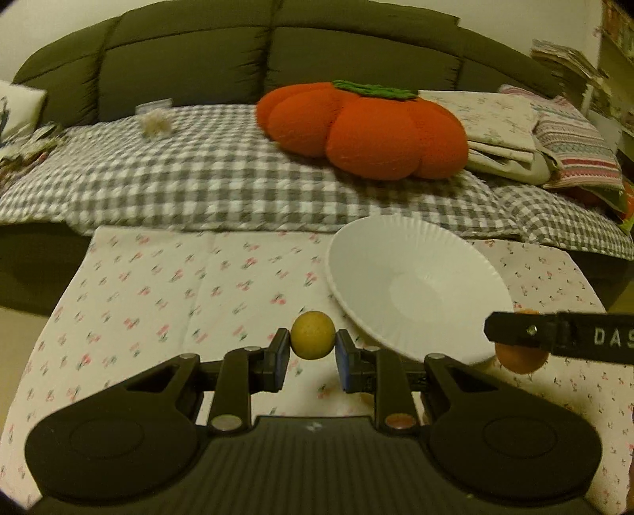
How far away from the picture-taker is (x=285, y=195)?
36.7cm

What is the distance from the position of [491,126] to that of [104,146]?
85.4 cm

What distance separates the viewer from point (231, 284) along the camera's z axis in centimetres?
30.3

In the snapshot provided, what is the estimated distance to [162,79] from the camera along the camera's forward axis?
649 millimetres

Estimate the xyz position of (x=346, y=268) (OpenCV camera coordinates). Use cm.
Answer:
(3.3, 0.2, 28.5)

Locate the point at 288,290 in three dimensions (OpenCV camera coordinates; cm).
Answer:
(-2.4, 2.5, 30.1)

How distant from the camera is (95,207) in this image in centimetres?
33.3

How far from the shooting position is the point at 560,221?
16.78 inches

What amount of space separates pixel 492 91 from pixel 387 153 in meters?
0.741

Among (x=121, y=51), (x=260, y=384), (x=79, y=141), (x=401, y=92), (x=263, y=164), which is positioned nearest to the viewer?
(x=260, y=384)

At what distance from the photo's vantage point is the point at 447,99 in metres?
0.598

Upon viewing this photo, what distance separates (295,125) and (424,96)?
490 millimetres

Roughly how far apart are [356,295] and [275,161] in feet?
0.767

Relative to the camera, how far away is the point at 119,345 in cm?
22.8

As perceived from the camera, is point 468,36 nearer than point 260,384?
No

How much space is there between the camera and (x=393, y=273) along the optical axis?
321mm

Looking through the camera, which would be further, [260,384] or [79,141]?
[79,141]

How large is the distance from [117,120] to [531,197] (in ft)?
3.543

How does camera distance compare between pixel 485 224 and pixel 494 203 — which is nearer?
pixel 485 224

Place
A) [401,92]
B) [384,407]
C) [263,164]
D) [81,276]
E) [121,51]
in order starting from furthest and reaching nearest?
[121,51]
[401,92]
[263,164]
[81,276]
[384,407]

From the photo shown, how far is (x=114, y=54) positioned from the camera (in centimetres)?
59.6

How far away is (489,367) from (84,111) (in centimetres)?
116.7

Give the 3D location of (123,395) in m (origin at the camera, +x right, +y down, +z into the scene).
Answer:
(-0.050, 0.035, 0.061)
